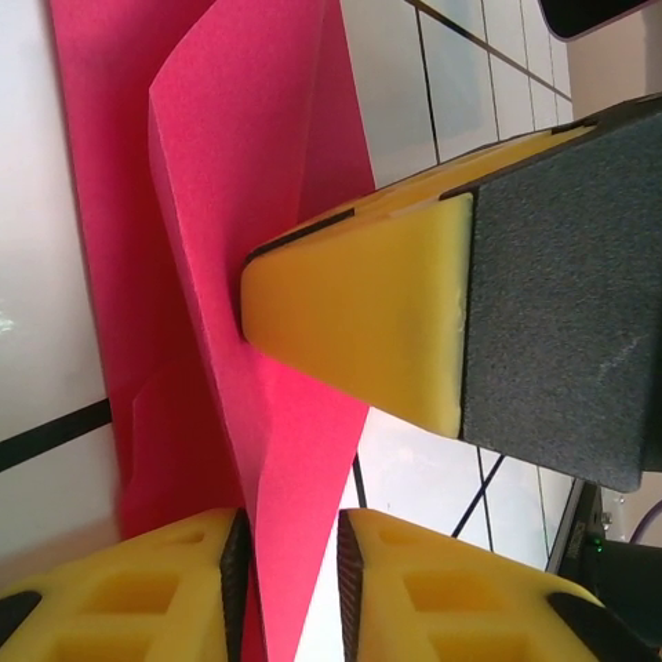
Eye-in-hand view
Prompt: How far above or below the gripper's pointing line does the red paper at (x=257, y=145) sit in the in-hand camera, in mm?
Response: up: 58 mm

Prompt: Depth reading at the red paper at (x=257, y=145), in mm?
Response: 106 mm

Prompt: How far sideways must you move the gripper to be aligned with the red paper at (x=257, y=145), in mm?
Response: left: 7 mm

